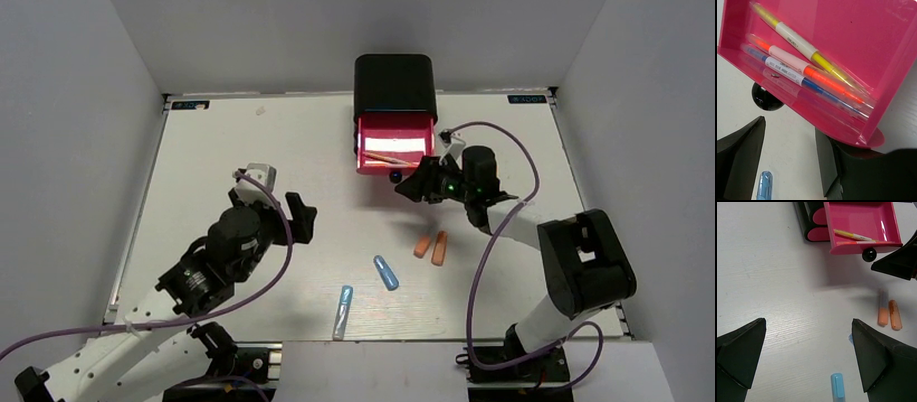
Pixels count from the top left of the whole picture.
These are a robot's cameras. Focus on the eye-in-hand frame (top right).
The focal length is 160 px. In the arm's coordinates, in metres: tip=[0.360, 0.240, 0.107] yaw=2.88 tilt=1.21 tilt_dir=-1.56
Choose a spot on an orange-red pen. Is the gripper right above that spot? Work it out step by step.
Orange-red pen: pixel (809, 68)
Spot straight below the gripper: (831, 127)
Gap right in the image ≈ 0.036 m (measured in the arm's xy plane; from this camera angle, the point appears left of the landing spot)
Gap up in the image ≈ 0.033 m
Image right, in the arm's axes = (cos(yaw), sin(yaw)) = (cos(2.88), sin(2.88)) = (-0.966, 0.259)
Image up, in the arm's axes = (-sin(yaw), cos(yaw)) = (-0.259, -0.966)
Move = gap right · image right + gap up · image up = 0.036 · (-0.966, 0.259) + 0.033 · (-0.259, -0.966) = (-0.043, -0.023) m
Target = tip + move = (0.360, 0.240) + (-0.043, -0.023) = (0.317, 0.217) m
Length of the move = √((-0.043)² + (-0.023)²) = 0.049 m
Lined up (within 0.02 m)? 0.049 ≥ 0.02, so no
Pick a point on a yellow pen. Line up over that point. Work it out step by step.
Yellow pen: pixel (800, 46)
Spot straight below the gripper: (831, 127)
Gap right in the image ≈ 0.029 m (measured in the arm's xy plane; from this camera angle, the point appears left of the landing spot)
Gap up in the image ≈ 0.053 m
Image right, in the arm's axes = (cos(yaw), sin(yaw)) = (cos(2.88), sin(2.88)) = (-0.966, 0.259)
Image up, in the arm's axes = (-sin(yaw), cos(yaw)) = (-0.259, -0.966)
Move = gap right · image right + gap up · image up = 0.029 · (-0.966, 0.259) + 0.053 · (-0.259, -0.966) = (-0.042, -0.044) m
Target = tip + move = (0.360, 0.240) + (-0.042, -0.044) = (0.318, 0.196) m
Length of the move = √((-0.042)² + (-0.044)²) = 0.061 m
Lined up before the move (within 0.02 m)? 0.061 ≥ 0.02, so no
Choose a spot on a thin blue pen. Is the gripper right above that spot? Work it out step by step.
Thin blue pen: pixel (800, 81)
Spot straight below the gripper: (831, 127)
Gap right in the image ≈ 0.027 m (measured in the arm's xy plane; from this camera angle, the point appears left of the landing spot)
Gap up in the image ≈ 0.025 m
Image right, in the arm's axes = (cos(yaw), sin(yaw)) = (cos(2.88), sin(2.88)) = (-0.966, 0.259)
Image up, in the arm's axes = (-sin(yaw), cos(yaw)) = (-0.259, -0.966)
Move = gap right · image right + gap up · image up = 0.027 · (-0.966, 0.259) + 0.025 · (-0.259, -0.966) = (-0.033, -0.017) m
Target = tip + move = (0.360, 0.240) + (-0.033, -0.017) = (0.327, 0.223) m
Length of the move = √((-0.033)² + (-0.017)²) = 0.037 m
Lined up (within 0.02 m)? 0.037 ≥ 0.02, so no
